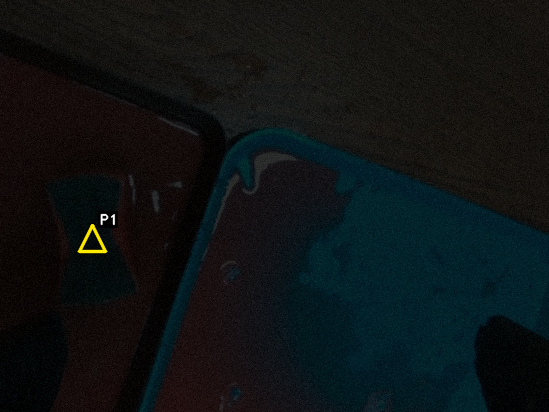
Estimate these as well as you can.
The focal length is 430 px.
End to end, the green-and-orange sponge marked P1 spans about 9cm.
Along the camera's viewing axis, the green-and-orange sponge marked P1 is 29cm out.
